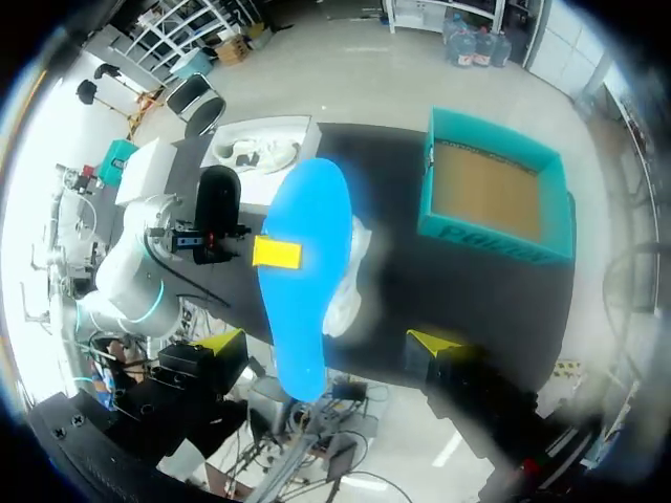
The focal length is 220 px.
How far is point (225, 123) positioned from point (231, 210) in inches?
86.07

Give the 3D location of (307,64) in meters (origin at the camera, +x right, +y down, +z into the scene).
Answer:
(-0.213, -1.932, 1.653)

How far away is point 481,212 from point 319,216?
1.685ft

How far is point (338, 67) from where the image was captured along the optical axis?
1554 millimetres

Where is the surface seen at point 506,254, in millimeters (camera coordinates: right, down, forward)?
(465, 3, 440)

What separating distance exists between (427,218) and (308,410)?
123.8 centimetres

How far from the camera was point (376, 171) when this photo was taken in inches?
22.45

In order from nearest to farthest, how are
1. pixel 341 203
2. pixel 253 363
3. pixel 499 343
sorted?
pixel 341 203 < pixel 499 343 < pixel 253 363

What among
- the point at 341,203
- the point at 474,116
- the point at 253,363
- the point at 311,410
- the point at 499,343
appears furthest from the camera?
the point at 253,363

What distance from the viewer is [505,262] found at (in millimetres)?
452

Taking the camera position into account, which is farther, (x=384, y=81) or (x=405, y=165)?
(x=384, y=81)

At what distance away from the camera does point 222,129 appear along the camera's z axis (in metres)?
0.630

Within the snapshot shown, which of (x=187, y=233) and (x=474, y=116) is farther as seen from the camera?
(x=474, y=116)

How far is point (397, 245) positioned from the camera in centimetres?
53.5

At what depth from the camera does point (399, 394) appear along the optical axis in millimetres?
1104

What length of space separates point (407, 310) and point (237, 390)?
5.166ft

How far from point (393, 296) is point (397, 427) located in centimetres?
121.8

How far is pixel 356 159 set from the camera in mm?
588

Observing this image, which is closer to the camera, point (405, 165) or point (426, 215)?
point (426, 215)

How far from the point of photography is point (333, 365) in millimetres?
539

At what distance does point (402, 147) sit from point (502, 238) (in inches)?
14.72

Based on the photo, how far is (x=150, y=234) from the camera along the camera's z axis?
0.190 meters

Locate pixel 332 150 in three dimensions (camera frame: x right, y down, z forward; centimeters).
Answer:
(1.3, -30.5, 61.0)
